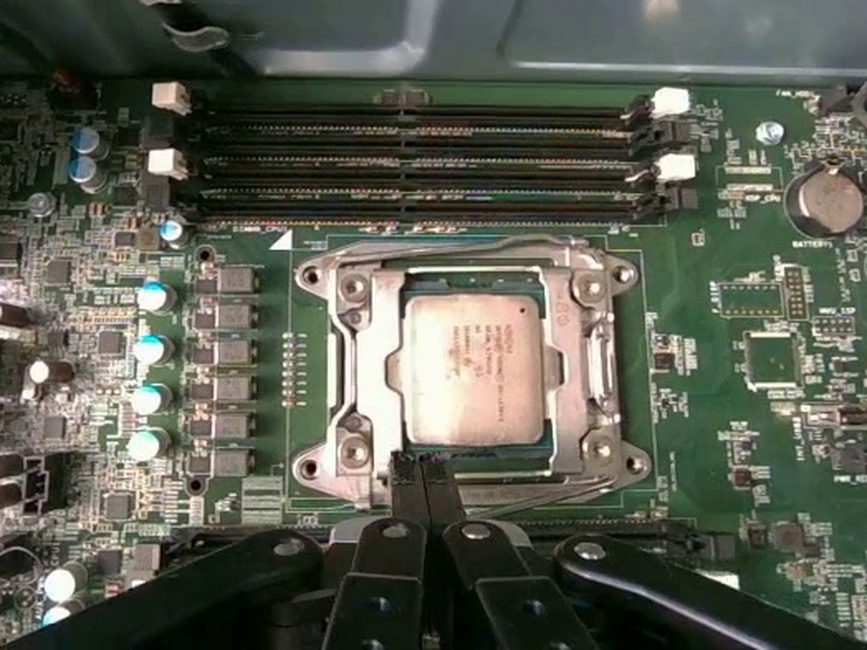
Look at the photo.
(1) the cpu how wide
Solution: 4.1 centimeters
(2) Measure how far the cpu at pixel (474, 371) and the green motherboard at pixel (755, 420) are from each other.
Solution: 8.8 centimeters
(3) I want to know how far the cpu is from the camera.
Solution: 18.8 centimeters
